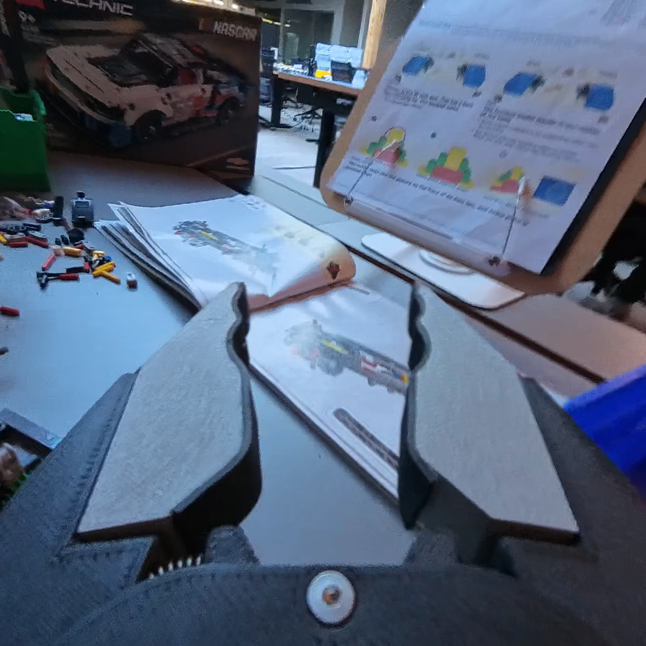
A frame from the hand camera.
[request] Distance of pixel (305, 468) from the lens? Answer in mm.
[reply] Roughly 247 millimetres.
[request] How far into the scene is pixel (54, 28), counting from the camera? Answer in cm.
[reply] Roughly 64.9 centimetres.
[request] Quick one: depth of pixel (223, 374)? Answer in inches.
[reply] Roughly 3.6 inches.
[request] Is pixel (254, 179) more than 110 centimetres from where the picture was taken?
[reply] No.
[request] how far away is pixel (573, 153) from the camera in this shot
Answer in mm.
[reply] Roughly 390 millimetres.
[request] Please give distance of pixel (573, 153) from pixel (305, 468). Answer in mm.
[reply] Roughly 391 millimetres.
